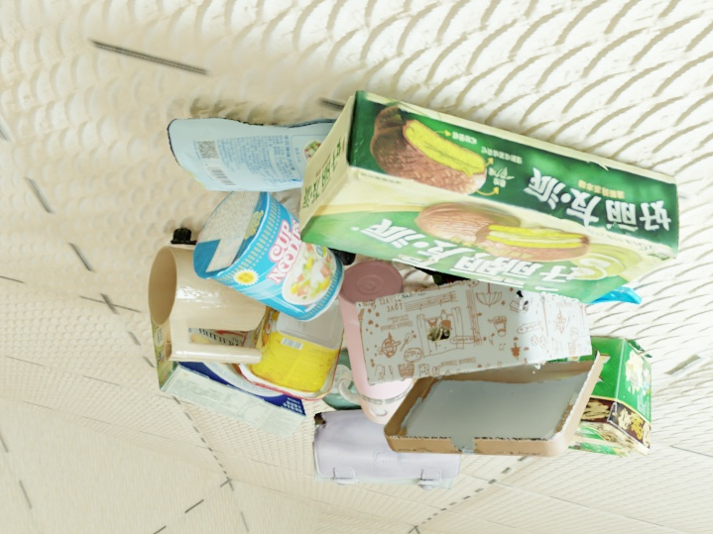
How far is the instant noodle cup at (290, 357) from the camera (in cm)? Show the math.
Edge pixels: (238, 365), (337, 365)
Physical size across the view ~ 11.3 cm
Size in pixels = 337 - 238 = 99 px
Focal length ~ 910 px
Depth = focal length * physical size / size in pixels = 910 * 11.3 / 99 = 103.9 cm
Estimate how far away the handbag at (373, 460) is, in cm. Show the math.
Edge pixels: (313, 448), (460, 457)
Physical size across the view ~ 20.2 cm
Size in pixels = sqrt((460 - 313)**2 + (457 - 448)**2) = 147 px
Depth = focal length * physical size / size in pixels = 910 * 20.2 / 147 = 125.0 cm
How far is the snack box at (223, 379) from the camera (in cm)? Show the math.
Edge pixels: (154, 348), (304, 404)
Physical size across the view ~ 19.7 cm
Size in pixels = sqrt((304 - 154)**2 + (404 - 348)**2) = 160 px
Depth = focal length * physical size / size in pixels = 910 * 19.7 / 160 = 112.0 cm
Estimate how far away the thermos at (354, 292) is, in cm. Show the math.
Edge pixels: (368, 260), (383, 423)
Physical size across the view ~ 17.3 cm
Size in pixels = sqrt((383 - 368)**2 + (423 - 260)**2) = 164 px
Depth = focal length * physical size / size in pixels = 910 * 17.3 / 164 = 96.0 cm
